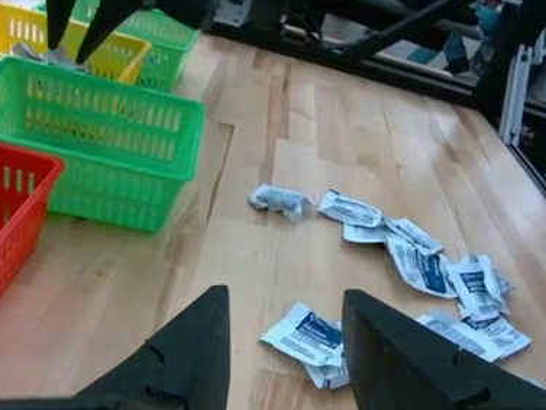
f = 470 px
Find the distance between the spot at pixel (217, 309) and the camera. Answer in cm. 9.0 cm.
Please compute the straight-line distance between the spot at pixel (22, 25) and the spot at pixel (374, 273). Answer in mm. 409 mm.
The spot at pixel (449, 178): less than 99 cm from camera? Yes.
